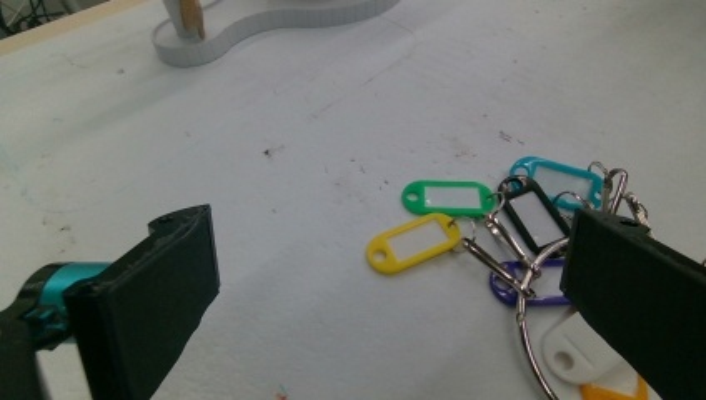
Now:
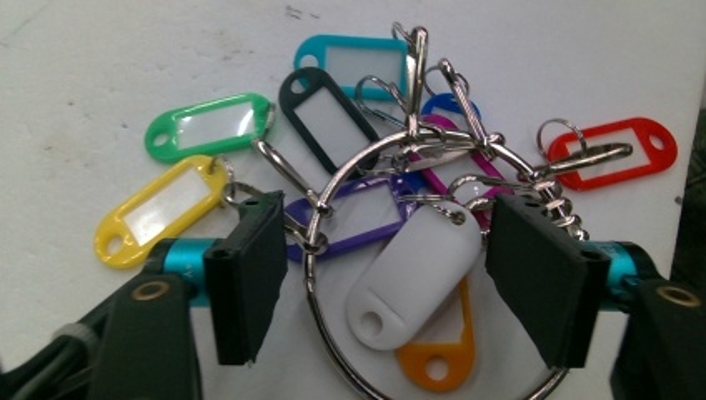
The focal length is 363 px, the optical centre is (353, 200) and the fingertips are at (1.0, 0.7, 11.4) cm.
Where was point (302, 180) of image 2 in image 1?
[516, 248]
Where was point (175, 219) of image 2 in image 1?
[422, 251]
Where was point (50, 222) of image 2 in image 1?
[336, 230]
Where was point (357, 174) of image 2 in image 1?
[555, 253]
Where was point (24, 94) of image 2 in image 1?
[324, 148]
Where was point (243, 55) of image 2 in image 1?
[469, 157]
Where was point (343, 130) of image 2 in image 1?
[545, 223]
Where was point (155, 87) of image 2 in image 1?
[408, 163]
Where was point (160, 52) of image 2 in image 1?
[412, 142]
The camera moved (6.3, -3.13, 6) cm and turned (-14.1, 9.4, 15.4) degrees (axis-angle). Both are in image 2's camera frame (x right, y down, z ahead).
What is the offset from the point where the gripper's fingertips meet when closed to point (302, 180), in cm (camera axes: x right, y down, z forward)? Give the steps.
Match in image 1: (516, 248)
Lens distortion: small
Corrected for the turn = (516, 248) rotated by (14.1, -9.4, -15.4) degrees = (445, 124)
Disparity in x = 445 - 302 = 143 px
Pixels from centre = 445 - 353 = 92 px
Depth = (focal length · move right - pixels from centre · move ahead) / disparity = (363 · 6.3 - 92 · 6) / 143 = (2286.9 - 552) / 143 = 1734.9 / 143 = 12.1 cm
Right of the camera = (x - centre x) · depth / focal length = (302 - 353) · 12.1 / 363 = -1.7 cm
Down from the camera = (y - centre y) · depth / focal length = (180 - 200) · 12.1 / 363 = -0.7 cm
Offset = (right, down, depth) - fingertips = (-1.7, -0.7, 12.1) - (1.0, 0.7, 11.4) = (-2.7, -1.4, 0.7) cm
Between the fingers? maybe
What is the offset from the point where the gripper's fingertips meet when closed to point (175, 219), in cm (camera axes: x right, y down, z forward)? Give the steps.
Match in image 1: (422, 251)
Lens distortion: small
Corrected for the turn = (422, 251) rotated by (14.1, -9.4, -15.4) degrees = (361, 150)
Disparity in x = 361 - 175 = 186 px
Pixels from centre = 361 - 353 = 8 px
Depth = (focal length · move right - pixels from centre · move ahead) / disparity = (363 · 6.3 - 8 · 6) / 186 = (2286.9 - 48) / 186 = 2238.9 / 186 = 12.0 cm
Right of the camera = (x - centre x) · depth / focal length = (175 - 353) · 12.0 / 363 = -5.9 cm
Down from the camera = (y - centre y) · depth / focal length = (219 - 200) · 12.0 / 363 = 0.6 cm
Offset = (right, down, depth) - fingertips = (-5.9, 0.6, 12.0) - (1.0, 0.7, 11.4) = (-6.9, -0.1, 0.6) cm
Between the fingers? no
